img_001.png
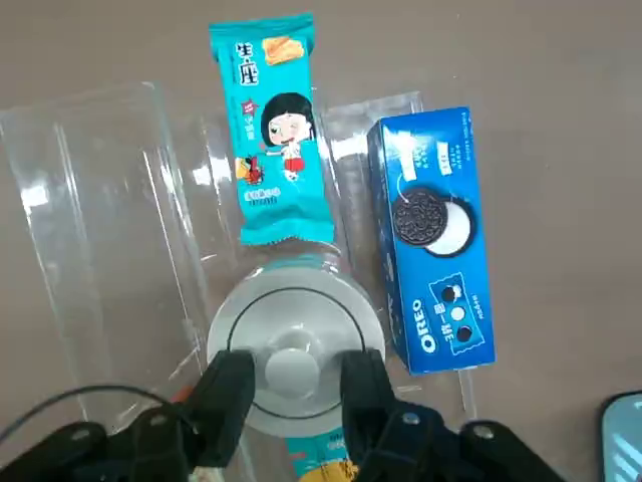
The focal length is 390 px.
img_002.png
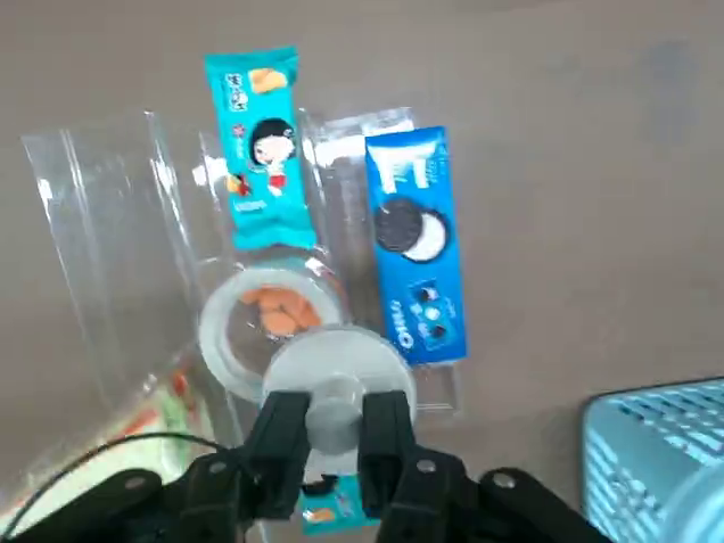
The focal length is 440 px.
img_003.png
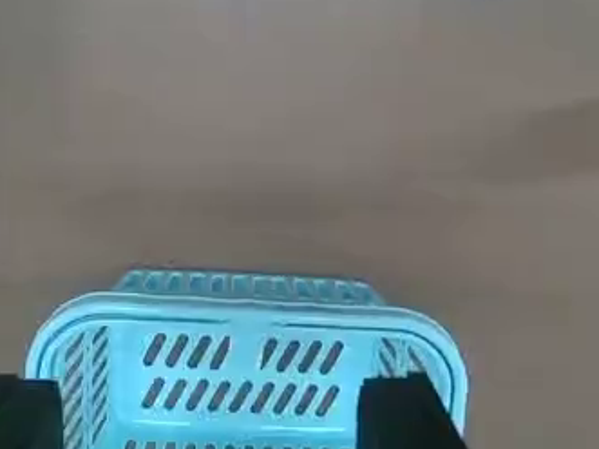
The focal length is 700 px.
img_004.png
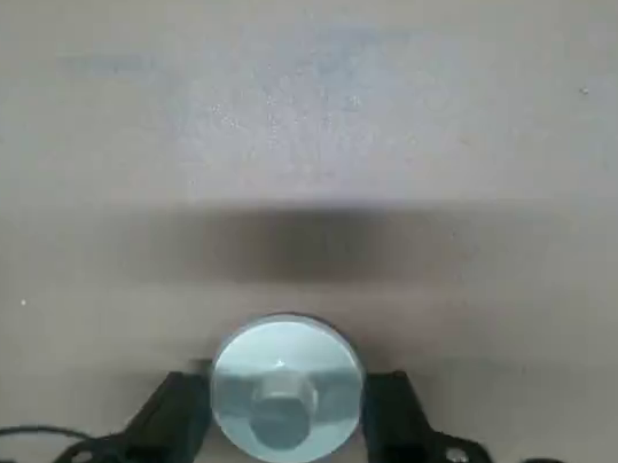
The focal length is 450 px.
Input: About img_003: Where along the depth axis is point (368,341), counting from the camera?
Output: Around 70.3 centimetres.
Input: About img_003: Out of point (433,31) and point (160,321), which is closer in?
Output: Point (160,321).
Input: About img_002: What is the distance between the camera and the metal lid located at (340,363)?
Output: Around 14.9 centimetres.
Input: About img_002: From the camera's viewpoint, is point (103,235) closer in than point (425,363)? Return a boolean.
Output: False
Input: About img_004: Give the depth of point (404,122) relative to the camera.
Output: Around 16.6 centimetres.
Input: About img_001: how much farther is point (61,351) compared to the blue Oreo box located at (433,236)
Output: Around 8.3 centimetres.
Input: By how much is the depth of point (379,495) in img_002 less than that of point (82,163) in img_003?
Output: 52.9 centimetres.
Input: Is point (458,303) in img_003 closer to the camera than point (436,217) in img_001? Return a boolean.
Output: False
